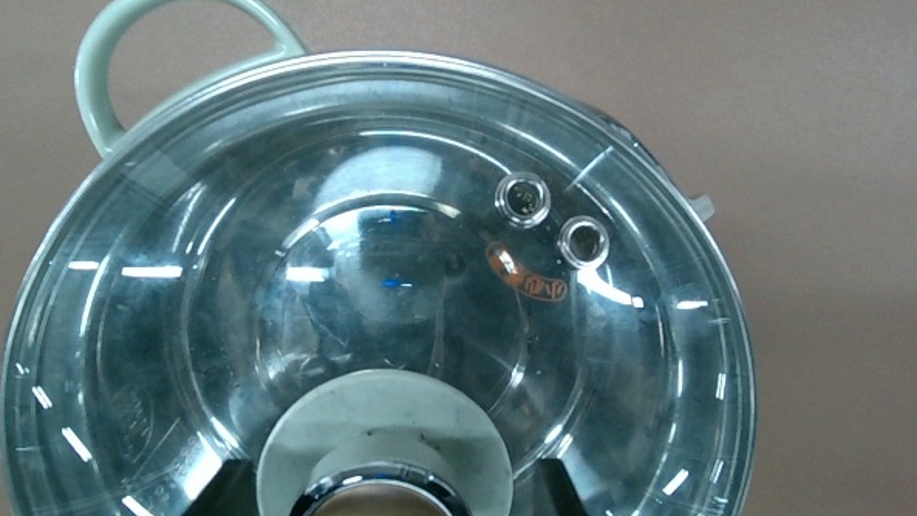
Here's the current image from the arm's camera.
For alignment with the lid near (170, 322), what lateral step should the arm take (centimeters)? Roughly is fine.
Maybe 8 centimeters to the left.
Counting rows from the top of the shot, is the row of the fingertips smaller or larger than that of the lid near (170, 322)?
The row number is larger for the fingertips.
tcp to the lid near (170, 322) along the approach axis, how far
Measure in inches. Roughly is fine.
Something like 2 inches.
